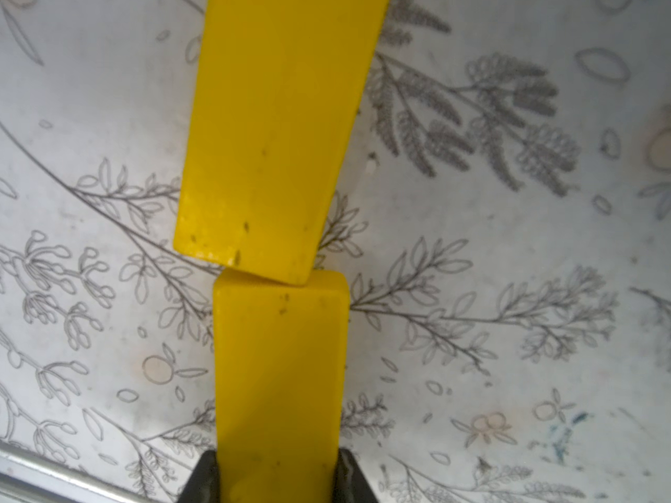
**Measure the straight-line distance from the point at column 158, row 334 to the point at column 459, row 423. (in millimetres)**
Approximately 88 mm

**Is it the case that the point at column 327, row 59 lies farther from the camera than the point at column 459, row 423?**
No

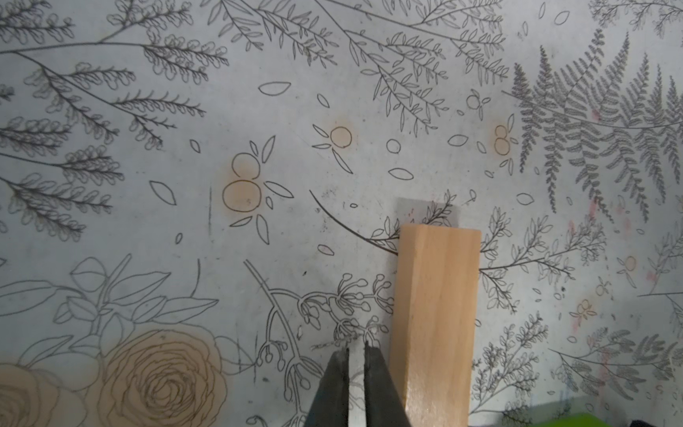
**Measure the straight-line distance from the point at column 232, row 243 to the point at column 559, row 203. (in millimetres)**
Approximately 154 mm

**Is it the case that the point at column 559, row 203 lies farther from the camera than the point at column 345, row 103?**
Yes

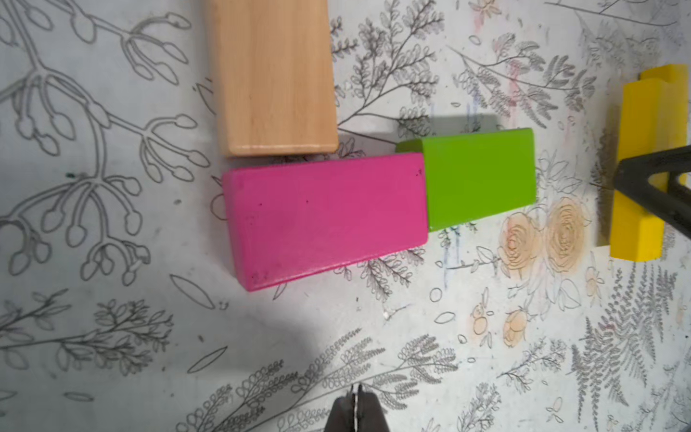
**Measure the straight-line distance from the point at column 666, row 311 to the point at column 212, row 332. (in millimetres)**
Approximately 329 mm

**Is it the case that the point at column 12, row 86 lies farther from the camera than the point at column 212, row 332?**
No

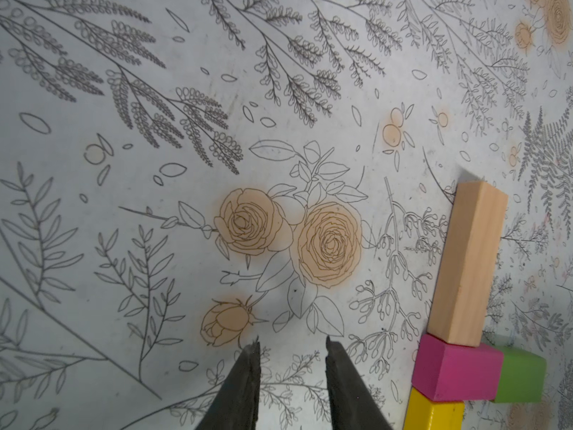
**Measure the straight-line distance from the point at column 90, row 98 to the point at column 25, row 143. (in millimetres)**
Approximately 22 mm

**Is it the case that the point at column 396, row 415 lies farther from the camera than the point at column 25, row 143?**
Yes

